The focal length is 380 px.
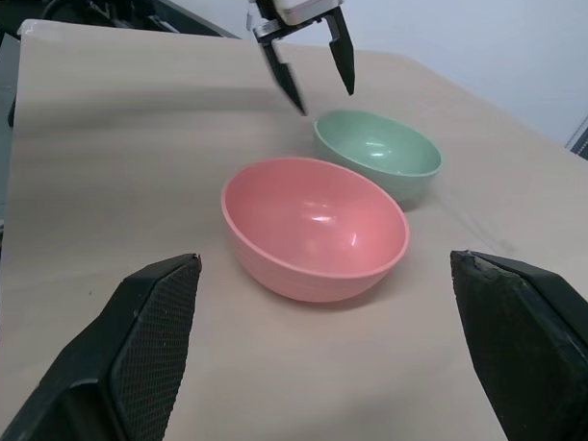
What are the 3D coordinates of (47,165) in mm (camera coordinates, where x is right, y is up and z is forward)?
(-213, 48, 322)

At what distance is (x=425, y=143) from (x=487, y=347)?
1.204ft

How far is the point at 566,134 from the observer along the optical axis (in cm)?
81.6

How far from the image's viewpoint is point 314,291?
0.771 feet

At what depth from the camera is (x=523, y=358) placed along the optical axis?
2.71 inches

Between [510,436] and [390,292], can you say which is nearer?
[510,436]

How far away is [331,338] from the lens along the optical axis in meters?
0.246

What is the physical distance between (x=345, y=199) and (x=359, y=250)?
45 millimetres

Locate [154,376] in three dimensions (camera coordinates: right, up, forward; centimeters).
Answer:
(-2.6, -2.9, 6.9)

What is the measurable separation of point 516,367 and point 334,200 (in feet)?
0.844

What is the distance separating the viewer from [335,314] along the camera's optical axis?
10.30 inches

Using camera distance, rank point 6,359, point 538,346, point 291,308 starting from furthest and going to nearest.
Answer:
point 291,308 > point 6,359 > point 538,346

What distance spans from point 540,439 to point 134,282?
0.080 metres

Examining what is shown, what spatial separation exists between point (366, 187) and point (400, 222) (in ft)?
0.146

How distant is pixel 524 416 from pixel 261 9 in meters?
0.365

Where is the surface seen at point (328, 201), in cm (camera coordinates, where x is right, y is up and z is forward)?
(2.9, 1.7, 32.5)

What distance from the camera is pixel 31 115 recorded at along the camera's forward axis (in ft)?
1.227

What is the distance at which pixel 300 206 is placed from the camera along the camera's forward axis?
324mm

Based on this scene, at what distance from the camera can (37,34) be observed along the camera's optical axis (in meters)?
0.529

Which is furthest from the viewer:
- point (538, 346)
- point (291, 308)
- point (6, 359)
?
point (291, 308)

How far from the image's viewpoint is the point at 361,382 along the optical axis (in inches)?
8.94

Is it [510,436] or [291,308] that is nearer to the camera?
[510,436]

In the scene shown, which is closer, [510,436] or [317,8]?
[510,436]
